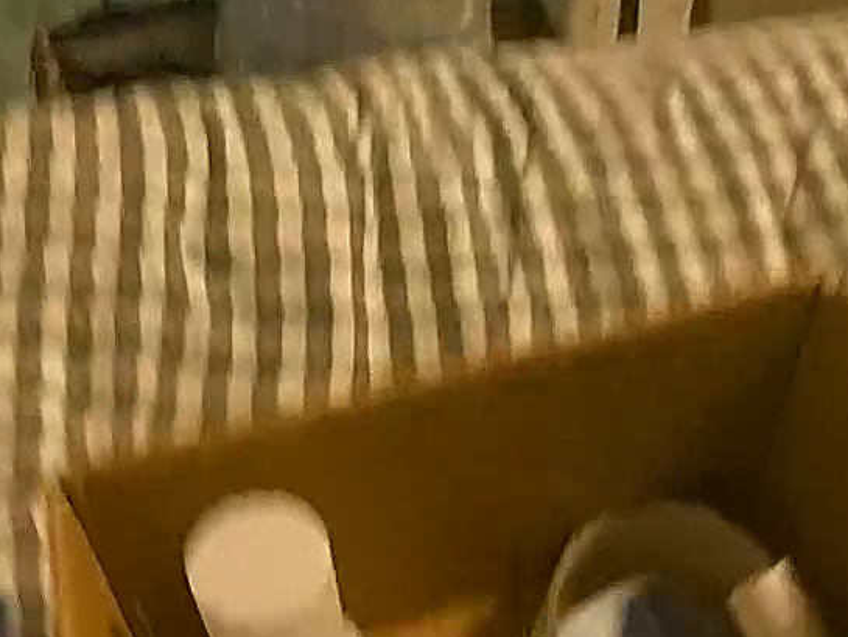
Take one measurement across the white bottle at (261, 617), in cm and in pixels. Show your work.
Real size ~ 3.1 cm
Endpoints: (208, 629), (340, 601)
Size in the image = sqrt((340 - 208)**2 + (629 - 601)**2) = 135 px
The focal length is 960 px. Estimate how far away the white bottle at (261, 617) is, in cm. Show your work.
Distance = focal length * real size / size in the image = 960 * 3.1 / 135 = 22.0 cm
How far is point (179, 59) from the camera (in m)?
1.946
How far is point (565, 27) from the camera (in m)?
1.835
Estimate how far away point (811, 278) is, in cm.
24.5
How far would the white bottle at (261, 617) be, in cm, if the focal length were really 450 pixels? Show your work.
Distance = focal length * real size / size in the image = 450 * 3.1 / 135 = 10.3 cm
